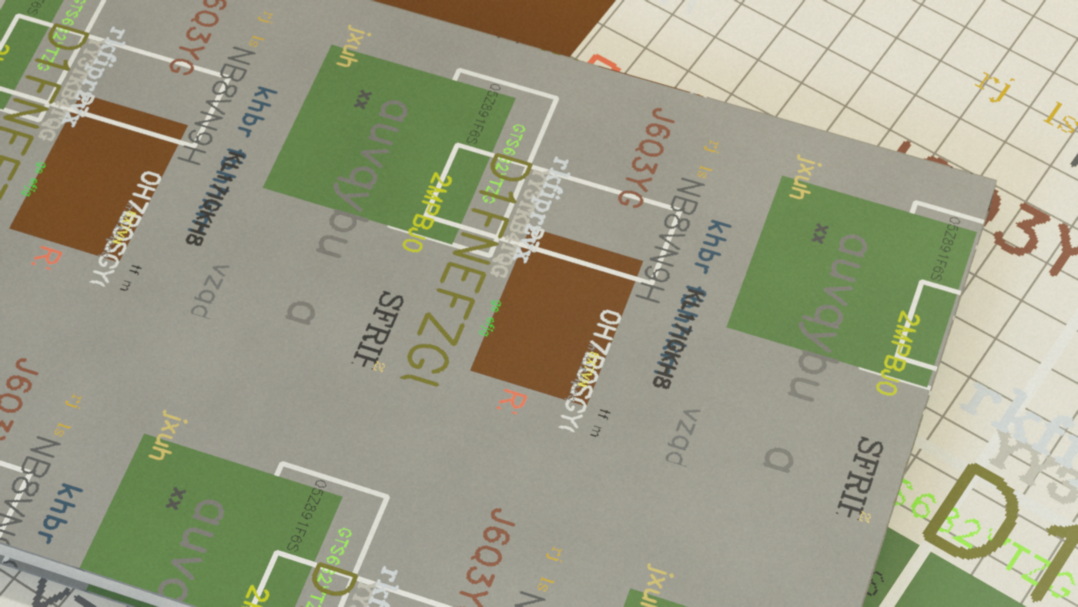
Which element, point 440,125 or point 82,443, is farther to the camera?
point 440,125

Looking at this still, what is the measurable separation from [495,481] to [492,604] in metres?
0.027

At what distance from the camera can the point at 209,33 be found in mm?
615

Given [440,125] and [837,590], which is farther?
[440,125]

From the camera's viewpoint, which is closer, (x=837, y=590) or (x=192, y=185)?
(x=837, y=590)

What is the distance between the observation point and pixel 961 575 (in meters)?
0.561

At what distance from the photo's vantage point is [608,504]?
1.824 feet

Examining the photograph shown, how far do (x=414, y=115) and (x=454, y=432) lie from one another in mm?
77

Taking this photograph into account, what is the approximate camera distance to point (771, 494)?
557 mm

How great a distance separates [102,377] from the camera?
0.570m

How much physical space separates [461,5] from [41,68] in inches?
3.69

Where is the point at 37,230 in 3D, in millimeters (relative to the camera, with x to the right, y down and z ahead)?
(-104, -15, 588)

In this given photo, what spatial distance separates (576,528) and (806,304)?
0.070m

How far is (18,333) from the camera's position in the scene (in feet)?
1.887

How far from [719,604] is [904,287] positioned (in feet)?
0.269

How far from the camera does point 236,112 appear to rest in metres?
0.604

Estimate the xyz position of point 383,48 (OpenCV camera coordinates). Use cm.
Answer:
(-3.3, -5.5, 61.3)

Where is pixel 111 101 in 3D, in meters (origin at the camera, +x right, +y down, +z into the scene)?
(-0.091, -0.043, 0.605)

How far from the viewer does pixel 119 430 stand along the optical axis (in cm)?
56.4

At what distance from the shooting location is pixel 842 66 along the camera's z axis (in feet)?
2.051

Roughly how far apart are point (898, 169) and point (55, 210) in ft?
0.578
